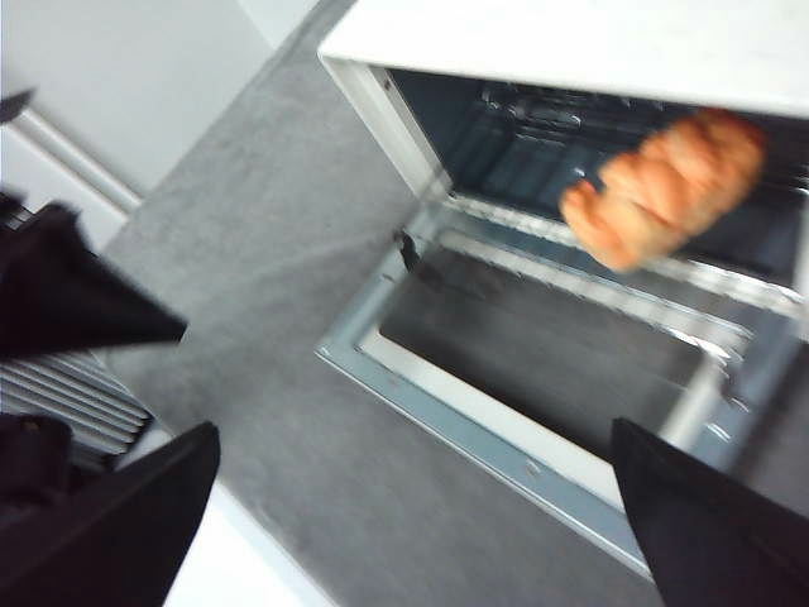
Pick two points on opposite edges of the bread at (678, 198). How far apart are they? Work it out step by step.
Actual size ≈ 5.9 cm
Edges: (643, 143), (700, 233)
Size in pixels = √((700 - 643)² + (233 - 143)²) = 107 px
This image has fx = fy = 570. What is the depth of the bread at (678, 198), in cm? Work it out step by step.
Depth = focal length × actual size / size in pixels = 570 × 5.9 / 107 = 31.4 cm
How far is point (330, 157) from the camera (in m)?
0.659
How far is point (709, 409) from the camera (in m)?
0.314
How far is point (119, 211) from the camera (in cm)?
147.0
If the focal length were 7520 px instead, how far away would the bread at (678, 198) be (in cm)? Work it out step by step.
Depth = focal length × actual size / size in pixels = 7520 × 5.9 / 107 = 414.7 cm
